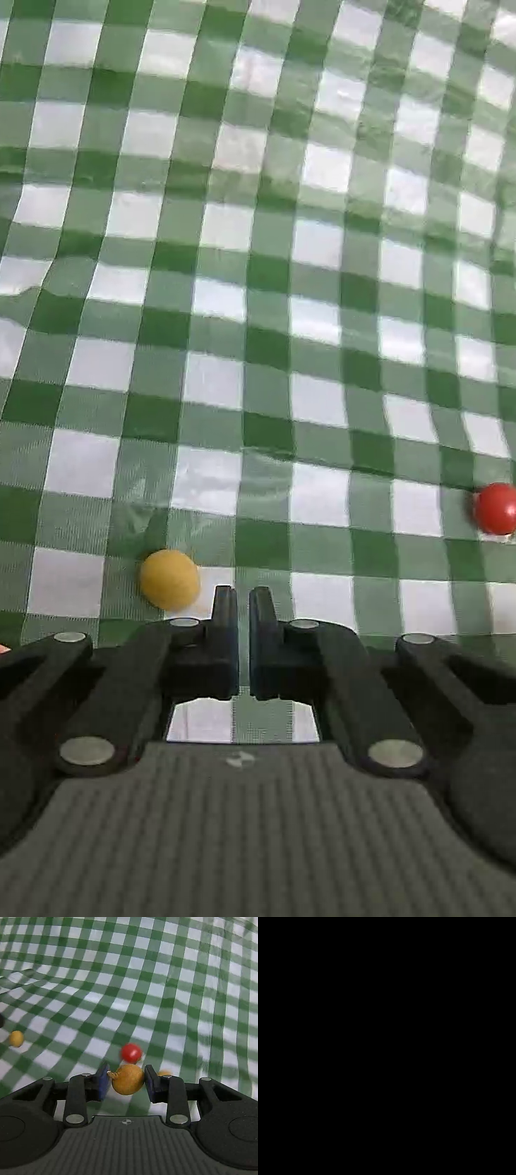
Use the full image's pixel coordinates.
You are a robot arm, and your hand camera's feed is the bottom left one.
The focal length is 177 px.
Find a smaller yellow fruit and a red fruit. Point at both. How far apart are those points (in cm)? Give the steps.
Smaller yellow fruit: at (15, 1037), depth ~ 25.2 cm
Red fruit: at (131, 1052), depth ~ 25.7 cm
Gap across the image ~ 19.3 cm
Depth gap = 25.7 - 25.2 = 0.5 cm
Distance = sqrt(gap across the image**2 + depth gap**2) = sqrt(19.3**2 + 0.5**2) = 19.3 cm
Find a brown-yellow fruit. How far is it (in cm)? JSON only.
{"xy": [128, 1082], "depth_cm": 12.4}
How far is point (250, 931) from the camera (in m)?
0.330
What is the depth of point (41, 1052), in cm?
25.6
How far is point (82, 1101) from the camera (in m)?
0.070
